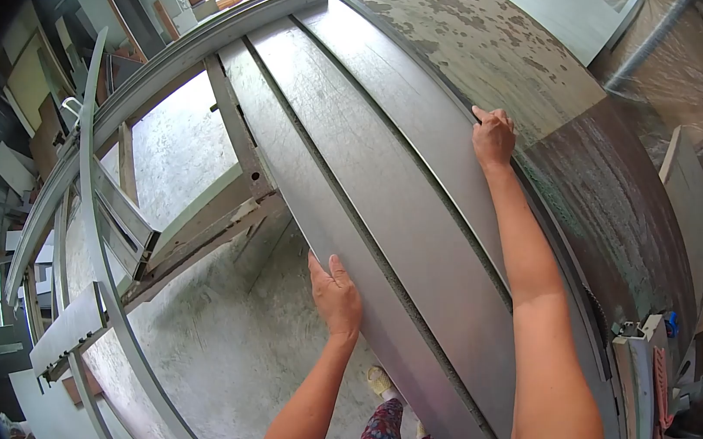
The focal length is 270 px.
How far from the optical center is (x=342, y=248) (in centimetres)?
40.9

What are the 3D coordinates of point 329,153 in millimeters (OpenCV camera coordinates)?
(-38, -113, 452)

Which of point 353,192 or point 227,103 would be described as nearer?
point 353,192

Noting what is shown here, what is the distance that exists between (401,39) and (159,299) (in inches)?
60.43

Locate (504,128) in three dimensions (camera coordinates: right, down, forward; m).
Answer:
(0.246, -0.151, 0.366)

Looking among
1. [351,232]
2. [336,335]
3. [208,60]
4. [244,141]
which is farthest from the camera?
[208,60]

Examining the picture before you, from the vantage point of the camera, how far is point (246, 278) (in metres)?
1.185

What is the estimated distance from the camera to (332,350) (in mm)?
326

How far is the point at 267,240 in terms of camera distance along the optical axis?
48.89 inches

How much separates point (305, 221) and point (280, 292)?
86.4 cm

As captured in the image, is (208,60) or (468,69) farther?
(208,60)

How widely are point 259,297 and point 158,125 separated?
1332mm

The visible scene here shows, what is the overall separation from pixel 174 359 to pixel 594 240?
169.3 centimetres

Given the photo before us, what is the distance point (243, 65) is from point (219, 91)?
0.284 ft

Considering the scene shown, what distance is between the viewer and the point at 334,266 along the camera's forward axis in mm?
390

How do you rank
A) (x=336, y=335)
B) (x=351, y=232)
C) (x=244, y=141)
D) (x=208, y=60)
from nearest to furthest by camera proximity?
(x=336, y=335) < (x=351, y=232) < (x=244, y=141) < (x=208, y=60)

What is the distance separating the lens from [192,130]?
4.543 ft

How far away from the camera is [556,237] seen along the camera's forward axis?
14.72 inches

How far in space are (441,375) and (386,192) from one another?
1.009 ft

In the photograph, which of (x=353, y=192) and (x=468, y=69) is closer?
(x=353, y=192)

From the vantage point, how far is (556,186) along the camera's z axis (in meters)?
0.409

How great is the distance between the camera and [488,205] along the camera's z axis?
41.7 cm

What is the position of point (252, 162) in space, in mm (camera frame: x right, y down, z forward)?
(-180, -103, 454)
